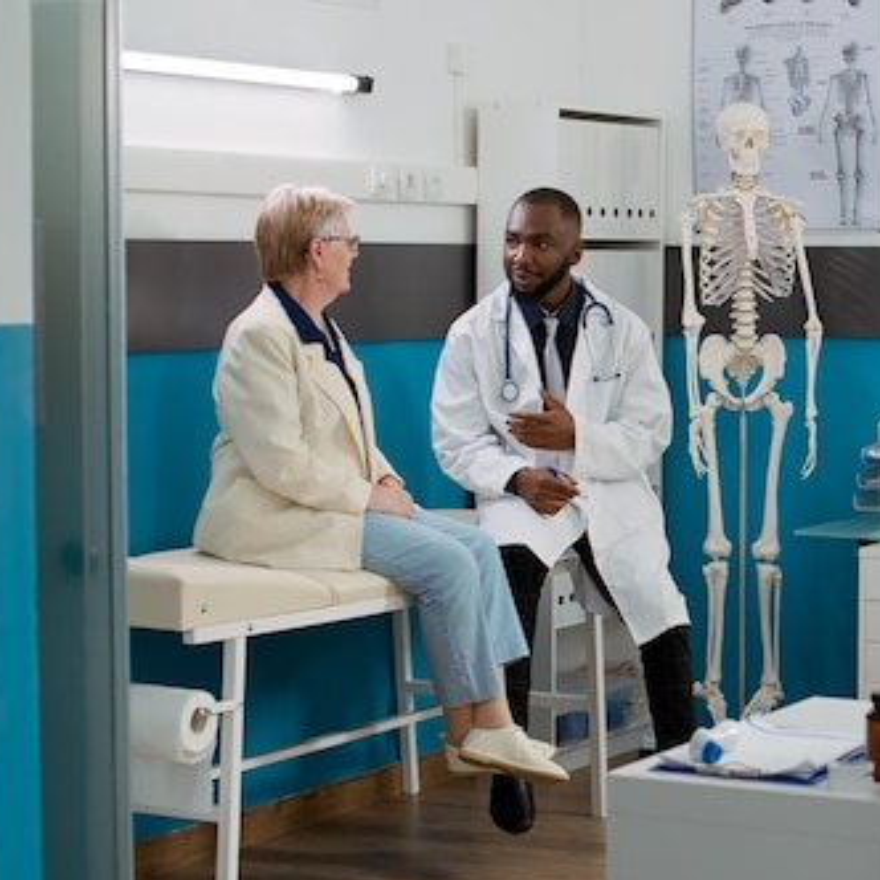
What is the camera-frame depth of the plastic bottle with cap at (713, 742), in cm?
287.2
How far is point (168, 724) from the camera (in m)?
4.25
